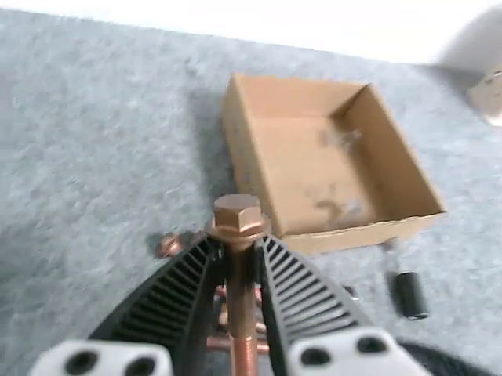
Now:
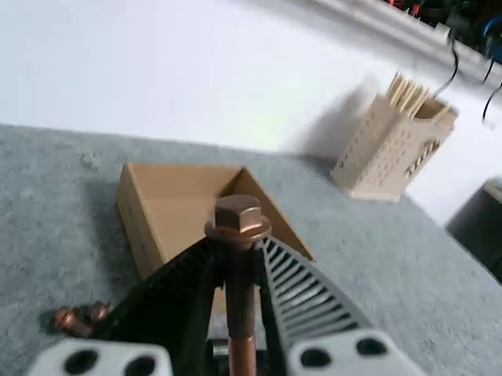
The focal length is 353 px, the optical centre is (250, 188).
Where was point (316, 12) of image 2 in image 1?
out of view
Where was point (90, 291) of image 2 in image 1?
[193, 216]
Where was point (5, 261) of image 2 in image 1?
[115, 176]
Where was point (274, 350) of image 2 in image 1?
on the gripper
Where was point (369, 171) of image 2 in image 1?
out of view
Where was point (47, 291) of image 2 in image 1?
[154, 213]
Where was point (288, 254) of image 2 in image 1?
on the gripper
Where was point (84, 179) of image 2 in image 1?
[188, 89]
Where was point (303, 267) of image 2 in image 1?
on the gripper
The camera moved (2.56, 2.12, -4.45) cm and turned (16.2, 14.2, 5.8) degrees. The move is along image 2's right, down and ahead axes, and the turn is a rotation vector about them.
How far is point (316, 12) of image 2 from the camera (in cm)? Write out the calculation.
Match in image 1: out of view, so can't triangulate
Depth ≈ 48.1 cm
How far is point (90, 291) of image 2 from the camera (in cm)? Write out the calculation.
Match in image 1: (193, 216)
Lens distortion: small
Corrected for the turn = (193, 216) rotated by (-16.2, -14.2, -5.8) degrees = (98, 340)
Parallax in y = 340 - 291 = 49 px
Pixels from centre = 340 - 188 = 152 px
Depth = (focal length * move down - pixels from centre * move ahead) / parallax = (353 * 2.12 - 152 * (-4.45)) / 49 = (748.36 - (-676.4)) / 49 = 1424.76 / 49 = 29.1 cm
